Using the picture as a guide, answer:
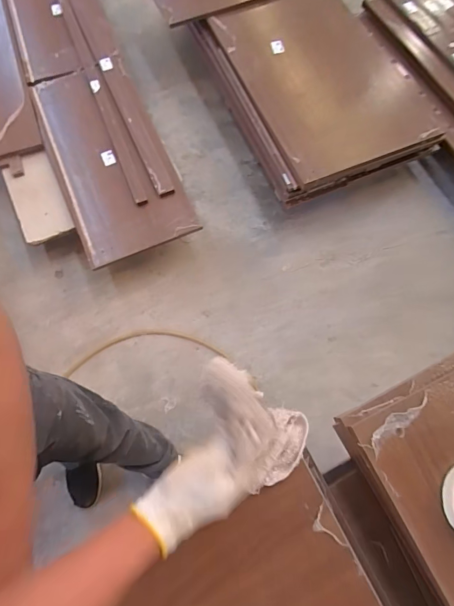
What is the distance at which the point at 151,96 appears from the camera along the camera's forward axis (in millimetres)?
1583

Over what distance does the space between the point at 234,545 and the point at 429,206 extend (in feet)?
4.695

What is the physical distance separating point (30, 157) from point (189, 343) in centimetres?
87.8

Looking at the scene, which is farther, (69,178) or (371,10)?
(371,10)

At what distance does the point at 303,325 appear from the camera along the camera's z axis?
128.8 centimetres

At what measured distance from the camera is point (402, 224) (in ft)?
4.600

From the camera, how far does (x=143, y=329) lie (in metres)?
1.278

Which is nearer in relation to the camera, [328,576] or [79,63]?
[328,576]

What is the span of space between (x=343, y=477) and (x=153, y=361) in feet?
2.740

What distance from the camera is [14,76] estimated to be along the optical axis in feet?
4.716

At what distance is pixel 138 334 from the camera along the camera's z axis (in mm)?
1273

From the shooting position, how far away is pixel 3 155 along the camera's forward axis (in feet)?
4.443

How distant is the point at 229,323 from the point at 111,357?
415mm

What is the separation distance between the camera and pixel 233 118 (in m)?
1.517

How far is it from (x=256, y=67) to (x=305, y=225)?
617mm

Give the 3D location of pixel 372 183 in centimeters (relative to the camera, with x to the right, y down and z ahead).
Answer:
(56.8, -46.5, 145.0)

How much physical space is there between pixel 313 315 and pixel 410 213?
0.574 meters

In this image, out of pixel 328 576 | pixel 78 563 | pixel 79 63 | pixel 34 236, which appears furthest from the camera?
pixel 79 63

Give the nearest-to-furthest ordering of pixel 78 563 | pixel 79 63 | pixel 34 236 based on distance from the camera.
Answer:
pixel 78 563 → pixel 34 236 → pixel 79 63

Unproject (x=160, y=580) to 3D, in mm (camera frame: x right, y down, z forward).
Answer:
(-78, 323, 425)

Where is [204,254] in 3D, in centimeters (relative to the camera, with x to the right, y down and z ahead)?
(-8.6, -17.9, 138.8)

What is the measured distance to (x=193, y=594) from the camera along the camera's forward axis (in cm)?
42.2
